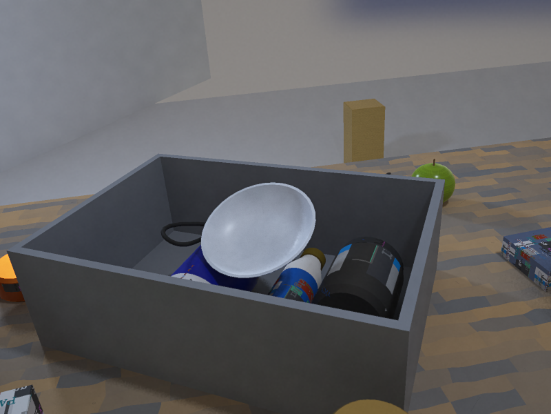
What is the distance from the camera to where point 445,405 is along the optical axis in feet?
1.416

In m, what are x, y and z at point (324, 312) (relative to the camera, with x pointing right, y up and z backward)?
(0.036, -0.078, -0.367)

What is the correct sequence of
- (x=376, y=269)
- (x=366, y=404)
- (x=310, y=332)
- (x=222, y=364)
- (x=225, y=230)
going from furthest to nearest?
1. (x=225, y=230)
2. (x=376, y=269)
3. (x=222, y=364)
4. (x=310, y=332)
5. (x=366, y=404)

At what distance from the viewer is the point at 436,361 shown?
1.564 ft

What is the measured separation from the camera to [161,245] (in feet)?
2.296

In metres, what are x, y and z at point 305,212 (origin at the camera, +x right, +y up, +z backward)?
(0.031, -0.006, -0.520)

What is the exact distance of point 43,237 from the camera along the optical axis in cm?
51.0

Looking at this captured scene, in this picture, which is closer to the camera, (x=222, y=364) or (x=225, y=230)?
(x=222, y=364)

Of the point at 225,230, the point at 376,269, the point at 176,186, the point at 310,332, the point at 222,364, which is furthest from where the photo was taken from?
the point at 176,186

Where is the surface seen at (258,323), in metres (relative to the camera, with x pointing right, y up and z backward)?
(-0.013, -0.092, -0.396)

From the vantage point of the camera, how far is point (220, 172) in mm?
655

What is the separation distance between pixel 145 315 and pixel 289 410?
0.151 meters

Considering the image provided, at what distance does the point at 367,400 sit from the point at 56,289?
0.319 m

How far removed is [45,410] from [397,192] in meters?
0.422

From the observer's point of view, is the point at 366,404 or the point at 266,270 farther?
the point at 266,270

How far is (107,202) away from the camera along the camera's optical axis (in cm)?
59.4

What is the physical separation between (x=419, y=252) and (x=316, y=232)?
0.731 ft

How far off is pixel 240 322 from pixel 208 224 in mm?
160

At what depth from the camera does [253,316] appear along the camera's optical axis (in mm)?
394

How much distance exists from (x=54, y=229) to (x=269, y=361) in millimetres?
273

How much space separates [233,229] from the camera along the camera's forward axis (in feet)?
1.798

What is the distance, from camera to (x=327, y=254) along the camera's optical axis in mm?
650

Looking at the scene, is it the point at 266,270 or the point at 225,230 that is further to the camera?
the point at 225,230
